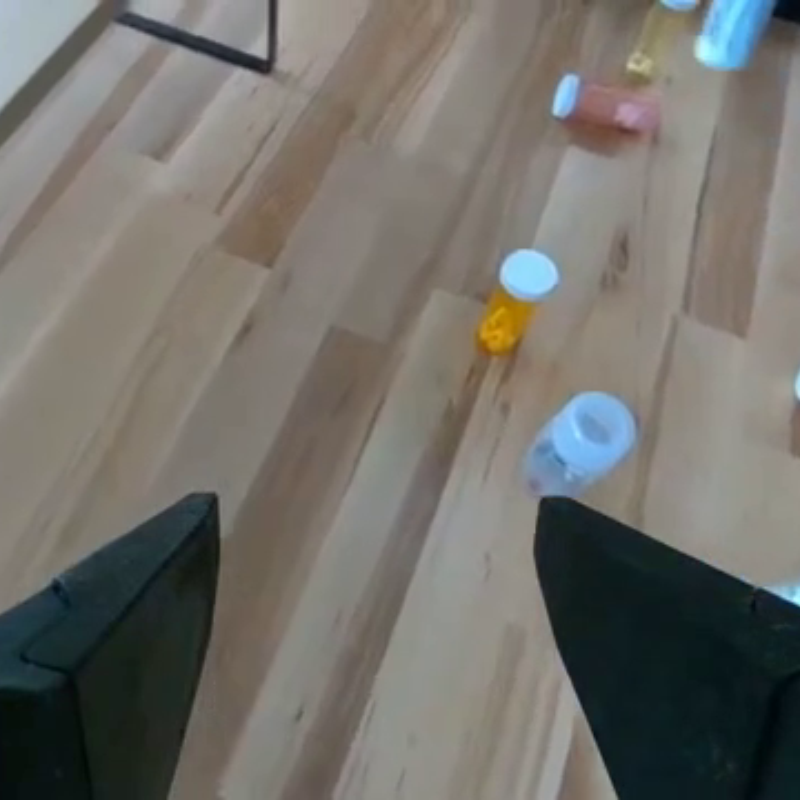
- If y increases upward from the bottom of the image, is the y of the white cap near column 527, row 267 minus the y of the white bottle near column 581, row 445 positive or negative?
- positive
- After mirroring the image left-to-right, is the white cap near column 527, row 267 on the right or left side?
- left
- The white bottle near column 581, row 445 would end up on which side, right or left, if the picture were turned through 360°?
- right
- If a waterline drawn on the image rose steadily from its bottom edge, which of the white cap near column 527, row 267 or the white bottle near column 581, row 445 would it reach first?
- the white bottle
